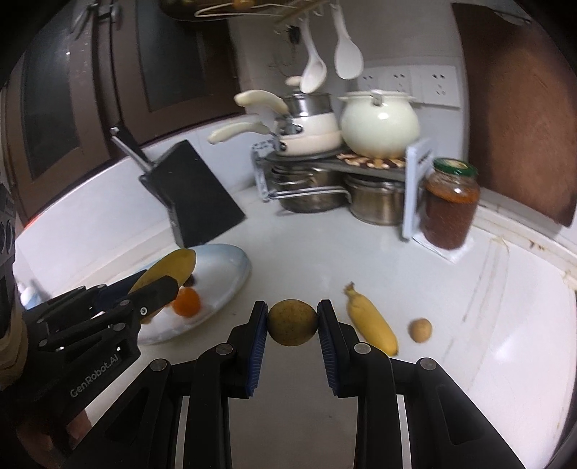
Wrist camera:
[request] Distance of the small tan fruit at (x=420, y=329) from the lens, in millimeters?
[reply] Maybe 205 mm.
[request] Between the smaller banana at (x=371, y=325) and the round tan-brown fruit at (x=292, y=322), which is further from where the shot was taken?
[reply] The smaller banana.
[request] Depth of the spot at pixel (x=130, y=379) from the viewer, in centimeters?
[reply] Somewhere near 20.8 cm.
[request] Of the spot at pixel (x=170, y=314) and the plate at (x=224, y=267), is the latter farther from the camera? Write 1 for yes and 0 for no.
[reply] 1
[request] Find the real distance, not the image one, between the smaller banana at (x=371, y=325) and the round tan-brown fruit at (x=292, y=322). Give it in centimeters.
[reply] I get 15.5 cm.
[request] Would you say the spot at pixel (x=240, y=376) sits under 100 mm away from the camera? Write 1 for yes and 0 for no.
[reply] 1
